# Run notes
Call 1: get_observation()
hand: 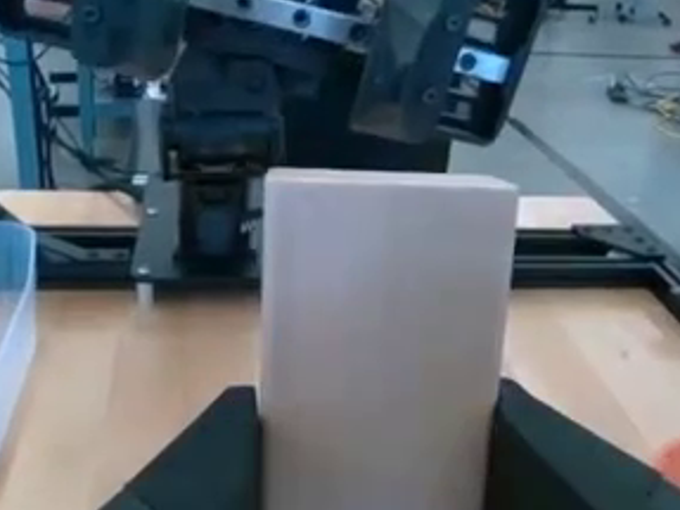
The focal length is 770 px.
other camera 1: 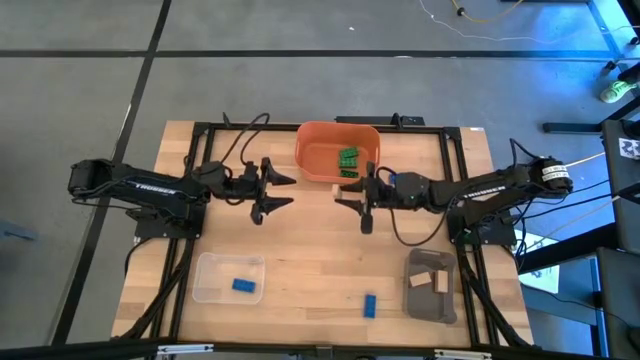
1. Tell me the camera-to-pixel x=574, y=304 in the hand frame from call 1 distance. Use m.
0.618
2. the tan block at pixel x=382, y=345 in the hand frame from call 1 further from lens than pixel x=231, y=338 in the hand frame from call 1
Nope
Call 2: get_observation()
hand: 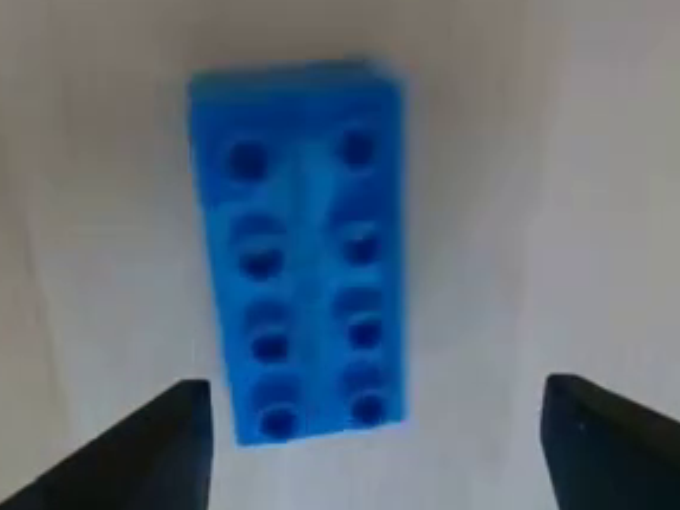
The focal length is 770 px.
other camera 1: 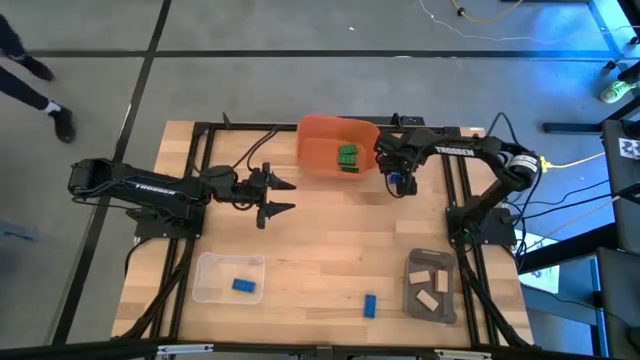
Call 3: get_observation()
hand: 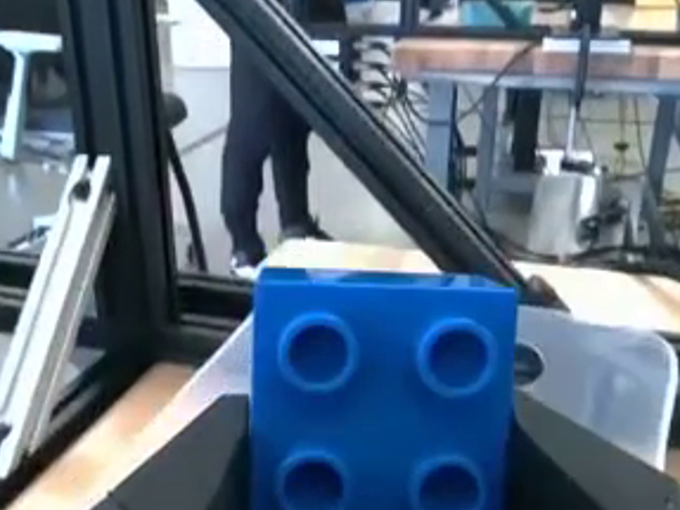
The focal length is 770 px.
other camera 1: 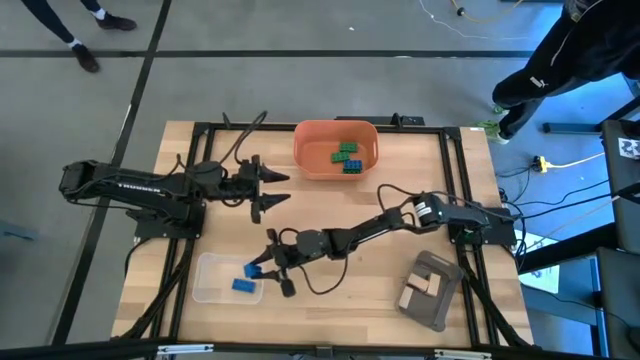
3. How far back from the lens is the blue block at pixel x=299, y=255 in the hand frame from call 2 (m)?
0.133
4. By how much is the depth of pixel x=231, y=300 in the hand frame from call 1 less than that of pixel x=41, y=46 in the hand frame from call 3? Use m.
1.554
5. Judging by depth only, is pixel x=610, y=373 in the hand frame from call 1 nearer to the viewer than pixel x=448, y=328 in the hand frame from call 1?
Nope
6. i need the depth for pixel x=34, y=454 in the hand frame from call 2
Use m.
0.155
